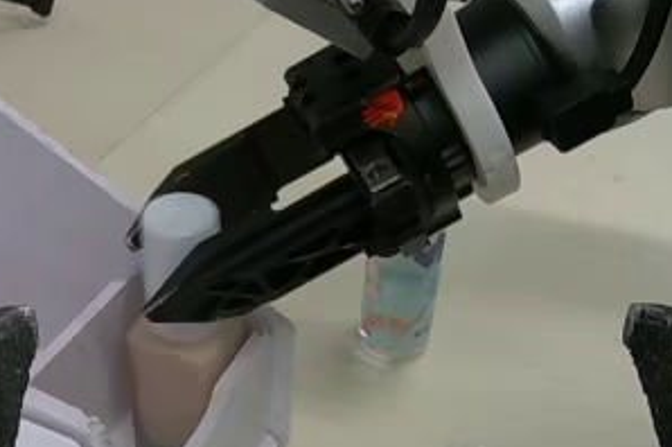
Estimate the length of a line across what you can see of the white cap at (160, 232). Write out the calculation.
Actual size ≈ 1.8 cm
Edge pixels: (143, 215), (184, 256)
Size in pixels = sqrt((184 - 143)^2 + (256 - 215)^2) = 58 px
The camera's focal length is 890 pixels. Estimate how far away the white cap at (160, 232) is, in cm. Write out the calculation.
Distance from the camera = focal length * actual size / size in pixels = 890 * 1.8 / 58 = 27.6 cm
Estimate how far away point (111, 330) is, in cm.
29.4
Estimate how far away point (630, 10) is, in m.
0.247
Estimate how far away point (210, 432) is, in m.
0.289
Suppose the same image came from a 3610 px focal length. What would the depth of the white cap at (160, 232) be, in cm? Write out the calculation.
Distance from the camera = focal length * actual size / size in pixels = 3610 * 1.8 / 58 = 112.0 cm
